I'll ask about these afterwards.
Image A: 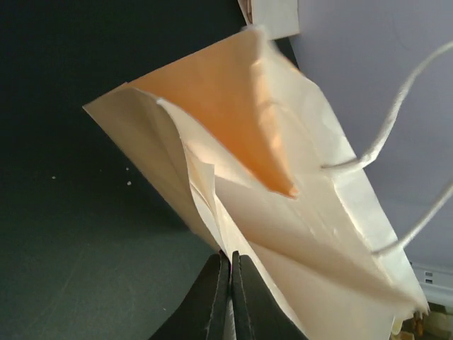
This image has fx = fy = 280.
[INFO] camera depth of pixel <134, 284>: 32.5 cm.
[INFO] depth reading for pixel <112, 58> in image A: 33.6 cm.
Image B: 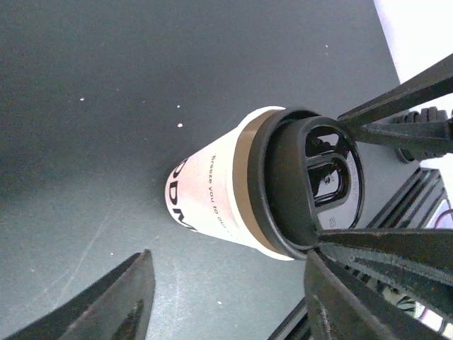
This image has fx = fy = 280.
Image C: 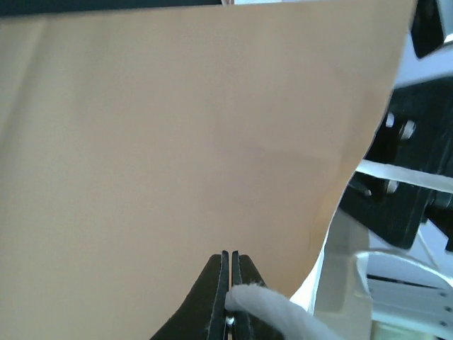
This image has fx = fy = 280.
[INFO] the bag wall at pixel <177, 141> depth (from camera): 16.5 cm.
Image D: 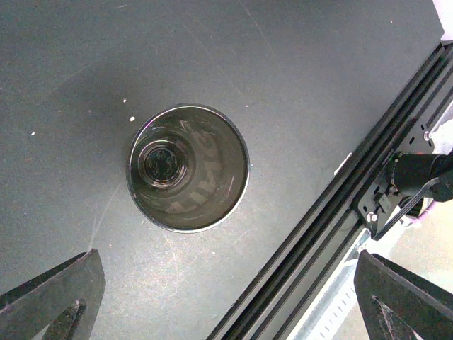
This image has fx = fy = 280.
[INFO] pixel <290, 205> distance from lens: 34.9 cm.
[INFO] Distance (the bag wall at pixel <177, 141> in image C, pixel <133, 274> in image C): 8.1 cm.
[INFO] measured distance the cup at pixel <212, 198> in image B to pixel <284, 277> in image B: 18.8 cm.
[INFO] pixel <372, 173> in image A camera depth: 71.1 cm.
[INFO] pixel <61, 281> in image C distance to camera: 17.2 cm.
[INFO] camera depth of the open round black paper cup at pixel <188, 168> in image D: 27.9 cm.
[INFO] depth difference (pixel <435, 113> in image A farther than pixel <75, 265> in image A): 29.2 cm.
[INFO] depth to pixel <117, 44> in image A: 34.2 cm.
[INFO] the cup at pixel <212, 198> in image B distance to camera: 15.4 cm.
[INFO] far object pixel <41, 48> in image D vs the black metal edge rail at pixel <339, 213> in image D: The black metal edge rail at pixel <339, 213> in image D.
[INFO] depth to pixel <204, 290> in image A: 6.7 cm.
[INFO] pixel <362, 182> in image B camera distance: 16.2 cm.
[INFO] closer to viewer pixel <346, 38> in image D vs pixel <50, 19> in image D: Pixel <50, 19> in image D.
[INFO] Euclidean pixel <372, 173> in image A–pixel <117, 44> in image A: 65.0 cm.
